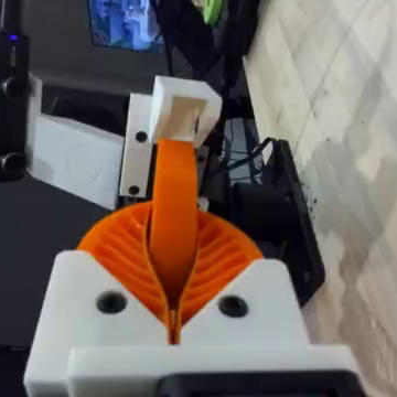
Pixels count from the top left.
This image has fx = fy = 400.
Measured in 3D, the distance from pixel <340, 79> to pixel <365, 57> is 1.5 in.
From the lens, pixel <57, 45> is about 119.7 in away.
Of the two, the holder located at <184, 105> and pixel <50, 225>, the farther is pixel <50, 225>.
The distance between the lens and pixel <152, 21> is 62.2 in.
distance from pixel <57, 45> to the holder located at <184, 105> is roughly 126.7 in
Seen from the camera, pixel <365, 57> lies at a depth of 14.5 in.
